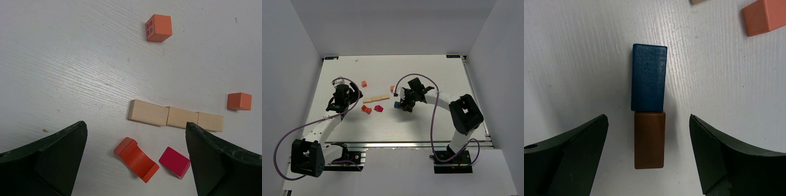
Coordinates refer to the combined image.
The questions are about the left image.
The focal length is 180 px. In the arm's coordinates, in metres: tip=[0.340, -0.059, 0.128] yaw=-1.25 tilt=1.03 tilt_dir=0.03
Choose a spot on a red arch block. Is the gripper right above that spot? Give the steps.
Red arch block: at (137, 159)
Where the gripper would land: (103, 123)
Offset right in the picture ≈ 0.048 m
Offset up in the picture ≈ -0.053 m
Picture right, in the arm's axes = (cos(yaw), sin(yaw)) = (cos(-1.25), sin(-1.25)) = (0.315, -0.949)
Picture up, in the arm's axes = (-sin(yaw), cos(yaw)) = (0.949, 0.315)
Move = offset right · picture right + offset up · picture up = 0.048 · (0.315, -0.949) + (-0.053) · (0.949, 0.315) = (-0.035, -0.062) m
Target = tip + move = (0.340, -0.059) + (-0.035, -0.062) = (0.305, -0.121) m
Length of the move = √((-0.035)² + (-0.062)²) = 0.071 m
Lined up (within 0.02 m)? 0.071 ≥ 0.02, so no
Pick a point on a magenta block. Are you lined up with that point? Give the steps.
Magenta block: at (175, 162)
Where the gripper would land: (103, 123)
Offset right in the picture ≈ 0.109 m
Offset up in the picture ≈ -0.063 m
Picture right, in the arm's axes = (cos(yaw), sin(yaw)) = (cos(-1.25), sin(-1.25)) = (0.315, -0.949)
Picture up, in the arm's axes = (-sin(yaw), cos(yaw)) = (0.949, 0.315)
Move = offset right · picture right + offset up · picture up = 0.109 · (0.315, -0.949) + (-0.063) · (0.949, 0.315) = (-0.025, -0.123) m
Target = tip + move = (0.340, -0.059) + (-0.025, -0.123) = (0.315, -0.182) m
Length of the move = √((-0.025)² + (-0.123)²) = 0.126 m
Lined up (within 0.02 m)? 0.126 ≥ 0.02, so no
